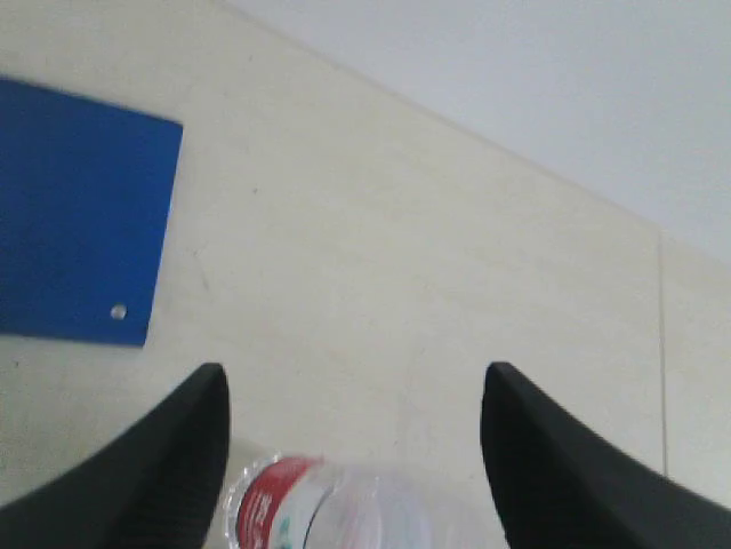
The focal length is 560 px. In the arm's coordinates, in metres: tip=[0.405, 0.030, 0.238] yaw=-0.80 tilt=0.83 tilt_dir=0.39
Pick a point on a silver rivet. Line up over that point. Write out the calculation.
Silver rivet: pixel (118, 313)
Spot straight below the gripper: (190, 454)
Gap right in the picture ≈ -0.052 m
Gap up in the picture ≈ 0.073 m
Picture right, in the arm's axes = (cos(yaw), sin(yaw)) = (cos(-0.80), sin(-0.80)) = (0.697, -0.717)
Picture up, in the arm's axes = (-sin(yaw), cos(yaw)) = (0.717, 0.697)
Move = gap right · picture right + gap up · picture up = -0.052 · (0.697, -0.717) + 0.073 · (0.717, 0.697) = (0.016, 0.088) m
New position = tip + move = (0.405, 0.030) + (0.016, 0.088) = (0.421, 0.118) m
Distance to move = √(0.016² + 0.088²) = 0.089 m
Lined up already (within 0.02 m)? 0.089 ≥ 0.02, so no
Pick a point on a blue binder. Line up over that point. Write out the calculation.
Blue binder: pixel (87, 166)
Spot straight below the gripper: (190, 454)
Gap right in the picture ≈ -0.085 m
Gap up in the picture ≈ 0.164 m
Picture right, in the arm's axes = (cos(yaw), sin(yaw)) = (cos(-0.80), sin(-0.80)) = (0.697, -0.717)
Picture up, in the arm's axes = (-sin(yaw), cos(yaw)) = (0.717, 0.697)
Move = gap right · picture right + gap up · picture up = -0.085 · (0.697, -0.717) + 0.164 · (0.717, 0.697) = (0.058, 0.175) m
New position = tip + move = (0.405, 0.030) + (0.058, 0.175) = (0.463, 0.205) m
Distance to move = √(0.058² + 0.175²) = 0.184 m
Lined up already (within 0.02 m)? 0.184 ≥ 0.02, so no
